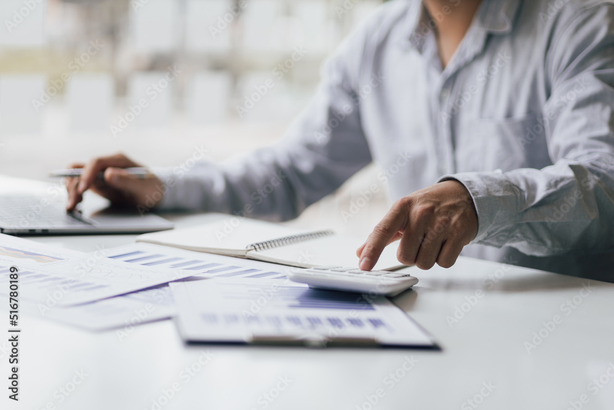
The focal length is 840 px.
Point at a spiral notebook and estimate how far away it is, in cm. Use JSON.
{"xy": [269, 242], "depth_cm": 90.2}
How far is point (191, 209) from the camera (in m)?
1.19
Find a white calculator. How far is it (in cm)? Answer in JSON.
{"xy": [353, 279], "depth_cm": 74.1}
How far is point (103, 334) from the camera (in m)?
0.66
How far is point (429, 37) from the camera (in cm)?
126.7
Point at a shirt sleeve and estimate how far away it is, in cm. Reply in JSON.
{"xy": [287, 159], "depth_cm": 135.5}
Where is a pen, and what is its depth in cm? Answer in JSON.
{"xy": [101, 174], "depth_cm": 113.1}
